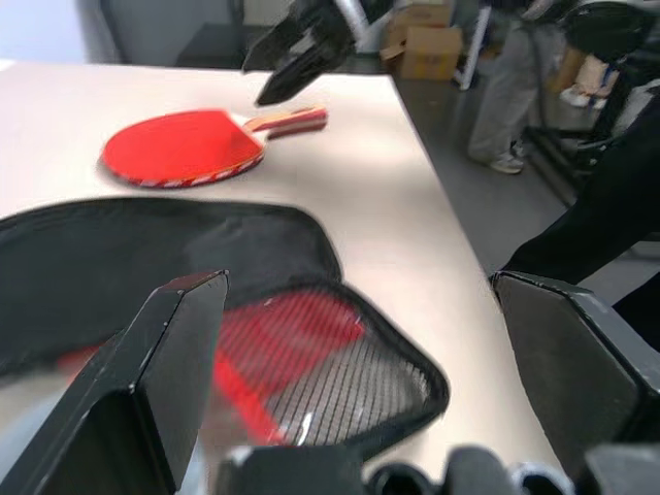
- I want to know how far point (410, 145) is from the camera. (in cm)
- approx. 47.5 centimeters
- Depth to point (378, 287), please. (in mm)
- approx. 295 millimeters
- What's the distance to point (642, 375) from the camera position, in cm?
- approx. 6.0 centimeters
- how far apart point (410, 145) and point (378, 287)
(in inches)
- approx. 9.5 inches
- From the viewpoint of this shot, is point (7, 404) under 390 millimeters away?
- yes
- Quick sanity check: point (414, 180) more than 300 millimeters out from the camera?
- yes
